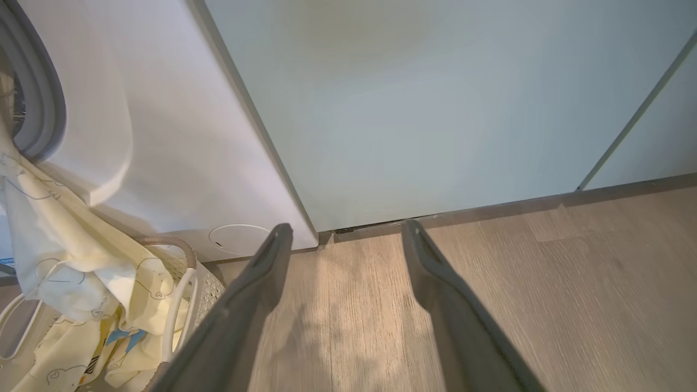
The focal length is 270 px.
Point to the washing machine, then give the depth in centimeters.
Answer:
(152,109), 22.9 centimeters

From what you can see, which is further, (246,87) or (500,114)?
(500,114)

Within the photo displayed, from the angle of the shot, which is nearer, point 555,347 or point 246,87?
point 246,87

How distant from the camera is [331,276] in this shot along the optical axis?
47.0 cm

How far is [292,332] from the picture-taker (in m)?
0.42

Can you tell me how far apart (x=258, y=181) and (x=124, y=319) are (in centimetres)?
32.7

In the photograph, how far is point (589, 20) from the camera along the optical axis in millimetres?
202

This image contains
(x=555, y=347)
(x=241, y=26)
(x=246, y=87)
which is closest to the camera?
(x=241, y=26)

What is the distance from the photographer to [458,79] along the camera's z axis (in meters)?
0.23

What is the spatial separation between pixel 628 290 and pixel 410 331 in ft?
1.13

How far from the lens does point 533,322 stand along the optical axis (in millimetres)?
387

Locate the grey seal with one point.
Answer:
(38, 98)

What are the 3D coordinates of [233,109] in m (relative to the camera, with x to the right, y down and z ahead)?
(-0.105, -0.079, 0.238)

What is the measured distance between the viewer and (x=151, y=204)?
0.34 m

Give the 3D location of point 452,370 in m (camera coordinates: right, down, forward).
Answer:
(0.025, 0.043, 0.065)

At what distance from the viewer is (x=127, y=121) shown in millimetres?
246

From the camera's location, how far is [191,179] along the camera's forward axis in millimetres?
306

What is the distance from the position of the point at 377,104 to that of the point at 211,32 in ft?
0.47

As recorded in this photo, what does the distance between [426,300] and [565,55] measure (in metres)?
0.27
